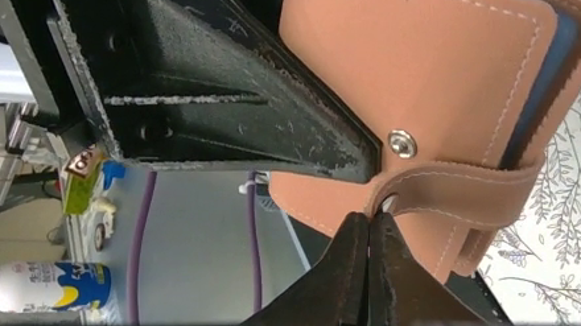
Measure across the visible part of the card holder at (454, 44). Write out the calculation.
Physical size ≈ 7.6 cm
Edges: (280, 32), (543, 153)
Size in pixels = sqrt((543 - 280)^2 + (153 - 32)^2) = 289 px
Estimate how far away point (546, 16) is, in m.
0.115
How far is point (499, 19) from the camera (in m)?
0.118
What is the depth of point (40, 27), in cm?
15.8
